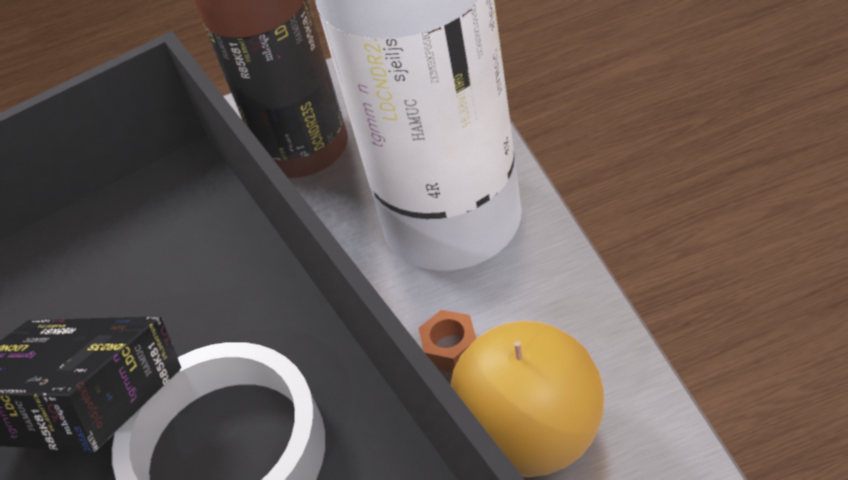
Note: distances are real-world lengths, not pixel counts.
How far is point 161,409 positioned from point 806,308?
1.251 meters

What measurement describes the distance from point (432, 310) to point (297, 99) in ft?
0.456

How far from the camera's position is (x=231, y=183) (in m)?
0.580

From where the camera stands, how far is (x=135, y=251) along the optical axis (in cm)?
55.6

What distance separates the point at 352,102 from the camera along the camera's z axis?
0.447 metres

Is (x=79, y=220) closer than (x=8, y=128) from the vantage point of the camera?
No

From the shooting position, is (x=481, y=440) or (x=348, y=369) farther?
(x=348, y=369)

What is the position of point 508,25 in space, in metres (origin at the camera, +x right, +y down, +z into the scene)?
(0.176, -0.448, 2.074)

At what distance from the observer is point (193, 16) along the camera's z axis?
7.501 feet

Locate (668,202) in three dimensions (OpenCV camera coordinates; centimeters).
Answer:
(41.5, -6.4, 168.5)

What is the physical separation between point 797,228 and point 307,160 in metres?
1.233

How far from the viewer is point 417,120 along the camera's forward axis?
436 millimetres

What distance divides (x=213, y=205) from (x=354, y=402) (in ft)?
0.546

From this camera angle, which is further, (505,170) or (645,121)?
(645,121)

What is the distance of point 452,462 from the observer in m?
0.420

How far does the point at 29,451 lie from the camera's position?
0.479m

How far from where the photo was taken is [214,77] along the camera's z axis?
2.122 meters
